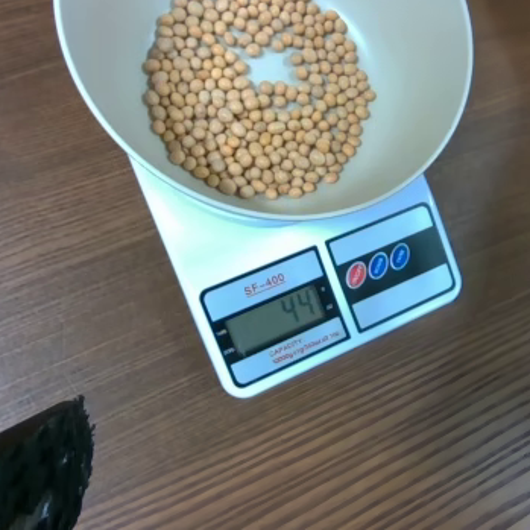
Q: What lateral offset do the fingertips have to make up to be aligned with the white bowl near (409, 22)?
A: 3.9 centimeters to the right
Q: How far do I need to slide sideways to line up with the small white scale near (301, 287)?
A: 1.6 centimeters to the left
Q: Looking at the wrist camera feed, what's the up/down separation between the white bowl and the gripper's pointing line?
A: 7.0 centimeters up
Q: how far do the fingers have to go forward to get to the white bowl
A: 20.2 centimeters
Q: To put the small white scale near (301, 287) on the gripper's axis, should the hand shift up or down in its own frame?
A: down
